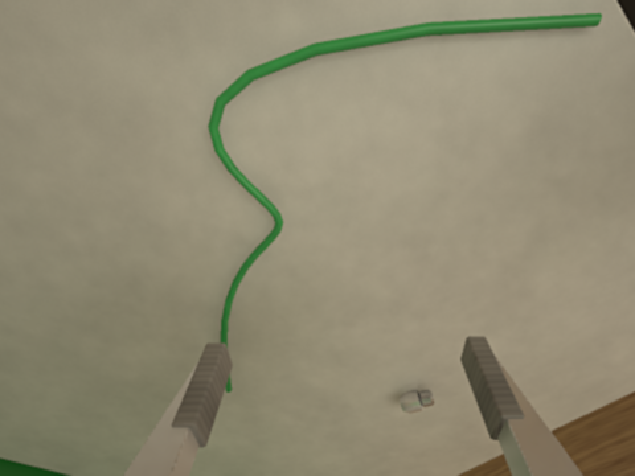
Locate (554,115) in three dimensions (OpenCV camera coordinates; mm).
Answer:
(146, -75, 180)

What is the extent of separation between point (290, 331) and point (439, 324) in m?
0.14

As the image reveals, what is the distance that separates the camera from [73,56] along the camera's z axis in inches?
7.11

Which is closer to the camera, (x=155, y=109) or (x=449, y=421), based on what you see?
(x=155, y=109)

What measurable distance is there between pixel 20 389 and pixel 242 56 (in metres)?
0.40

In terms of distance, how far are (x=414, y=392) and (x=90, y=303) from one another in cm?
31.2

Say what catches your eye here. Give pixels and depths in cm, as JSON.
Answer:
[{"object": "plug", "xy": [416, 401], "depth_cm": 31.3}]

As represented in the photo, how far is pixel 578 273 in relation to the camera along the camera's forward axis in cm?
24.1

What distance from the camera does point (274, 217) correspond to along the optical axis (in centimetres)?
22.0

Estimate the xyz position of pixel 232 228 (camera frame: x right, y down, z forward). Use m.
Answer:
(-0.061, -0.007, 0.233)

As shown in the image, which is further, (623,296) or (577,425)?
(577,425)

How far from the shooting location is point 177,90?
186 millimetres

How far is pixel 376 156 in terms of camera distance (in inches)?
7.86

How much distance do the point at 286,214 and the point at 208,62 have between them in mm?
100

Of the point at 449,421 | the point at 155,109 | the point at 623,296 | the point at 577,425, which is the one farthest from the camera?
the point at 577,425

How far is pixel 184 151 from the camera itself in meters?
0.20

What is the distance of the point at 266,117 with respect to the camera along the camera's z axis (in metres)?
0.19

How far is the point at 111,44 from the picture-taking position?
17.6cm
